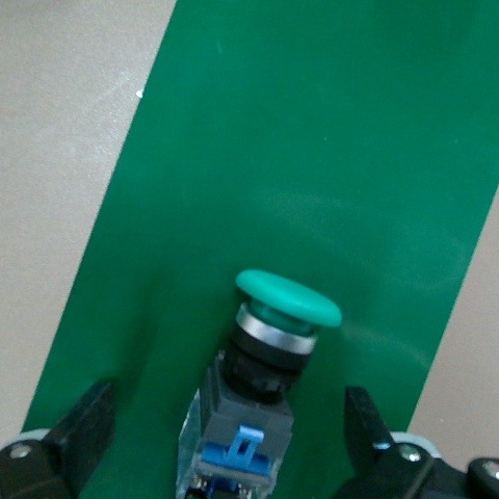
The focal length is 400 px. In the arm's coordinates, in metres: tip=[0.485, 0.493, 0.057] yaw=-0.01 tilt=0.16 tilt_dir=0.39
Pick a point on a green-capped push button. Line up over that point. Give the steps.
Green-capped push button: at (283, 304)
Where the gripper would land: (232, 397)
Offset right in the picture ≈ 0.014 m
Offset up in the picture ≈ 0.044 m
Picture right, in the arm's axes = (cos(yaw), sin(yaw)) = (cos(-0.01), sin(-0.01)) = (1.000, -0.010)
Picture up, in the arm's axes = (-sin(yaw), cos(yaw)) = (0.010, 1.000)
Move = offset right * picture right + offset up * picture up = 0.014 * (1.000, -0.010) + 0.044 * (0.010, 1.000) = (0.014, 0.044) m
New position = tip + move = (0.485, 0.493) + (0.014, 0.044) = (0.499, 0.537) m
Length of the move = sqrt(0.014^2 + 0.044^2) = 0.046 m
Lined up already (within 0.02 m)? 0.046 >= 0.02, so no
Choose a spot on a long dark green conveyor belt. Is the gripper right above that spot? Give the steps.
Long dark green conveyor belt: at (320, 145)
Where the gripper would land: (232, 397)
Offset right in the picture ≈ 0.034 m
Offset up in the picture ≈ 0.100 m
Picture right, in the arm's axes = (cos(yaw), sin(yaw)) = (cos(-0.01), sin(-0.01)) = (1.000, -0.010)
Picture up, in the arm's axes = (-sin(yaw), cos(yaw)) = (0.010, 1.000)
Move = offset right * picture right + offset up * picture up = 0.034 * (1.000, -0.010) + 0.100 * (0.010, 1.000) = (0.035, 0.100) m
New position = tip + move = (0.485, 0.493) + (0.035, 0.100) = (0.520, 0.593) m
Length of the move = sqrt(0.035^2 + 0.100^2) = 0.106 m
Lined up (within 0.02 m)? 0.106 >= 0.02, so no
